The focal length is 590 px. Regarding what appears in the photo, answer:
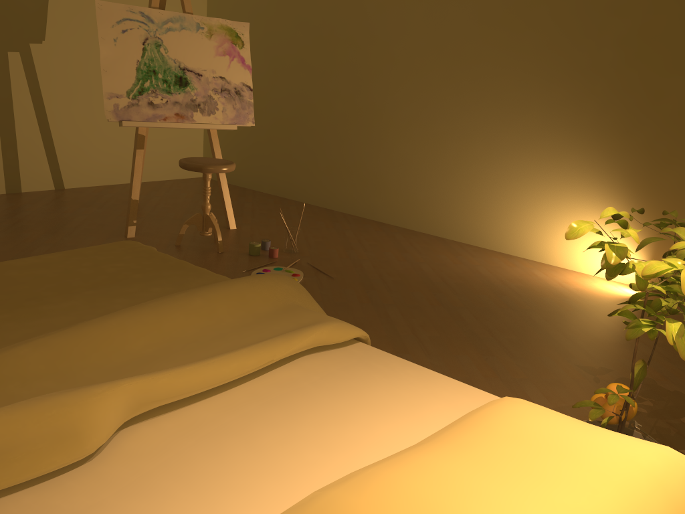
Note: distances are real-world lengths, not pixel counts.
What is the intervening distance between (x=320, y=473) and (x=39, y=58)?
4.71 meters

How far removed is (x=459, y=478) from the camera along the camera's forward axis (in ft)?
2.90

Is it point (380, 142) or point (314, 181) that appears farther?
point (314, 181)

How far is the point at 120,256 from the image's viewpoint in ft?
7.03

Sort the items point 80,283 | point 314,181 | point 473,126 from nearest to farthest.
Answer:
point 80,283 < point 473,126 < point 314,181

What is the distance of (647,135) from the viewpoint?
369cm

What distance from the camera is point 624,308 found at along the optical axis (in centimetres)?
134

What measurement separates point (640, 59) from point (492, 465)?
3.51 metres

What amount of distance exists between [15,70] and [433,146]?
327 cm

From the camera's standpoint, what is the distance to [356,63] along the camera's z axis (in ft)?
16.0

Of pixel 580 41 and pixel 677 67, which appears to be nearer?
pixel 677 67

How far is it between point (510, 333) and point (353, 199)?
2513 mm

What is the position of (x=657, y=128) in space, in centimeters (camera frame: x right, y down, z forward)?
(194, -79, 365)

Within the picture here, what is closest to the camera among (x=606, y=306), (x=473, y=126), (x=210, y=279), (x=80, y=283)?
(x=80, y=283)

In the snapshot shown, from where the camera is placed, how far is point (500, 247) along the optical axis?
441 centimetres

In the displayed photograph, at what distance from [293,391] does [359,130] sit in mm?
3835

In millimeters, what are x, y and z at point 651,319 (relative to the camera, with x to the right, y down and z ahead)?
(1717, 347, 3293)

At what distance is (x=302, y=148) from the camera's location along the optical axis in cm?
540

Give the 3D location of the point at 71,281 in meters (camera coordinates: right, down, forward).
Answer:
(-0.85, 0.08, 1.86)

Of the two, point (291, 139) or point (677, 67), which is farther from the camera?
point (291, 139)

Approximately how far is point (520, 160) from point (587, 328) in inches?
61.0

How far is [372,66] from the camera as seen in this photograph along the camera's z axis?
480cm

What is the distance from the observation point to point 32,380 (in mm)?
1254
